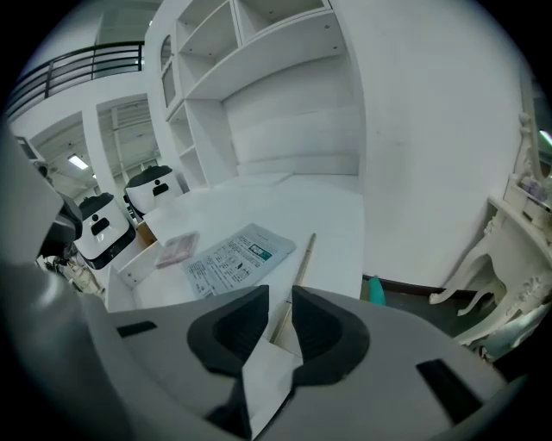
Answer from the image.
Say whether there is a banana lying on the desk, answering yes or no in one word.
No

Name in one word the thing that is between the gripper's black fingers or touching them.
Stick

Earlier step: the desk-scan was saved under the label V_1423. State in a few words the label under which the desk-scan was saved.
V_1423

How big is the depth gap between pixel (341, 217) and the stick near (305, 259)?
7.1 cm.

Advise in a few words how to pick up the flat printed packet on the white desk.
Pinch one edge gently.

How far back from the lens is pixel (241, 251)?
19.8 cm.

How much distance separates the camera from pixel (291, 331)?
9.8 cm.

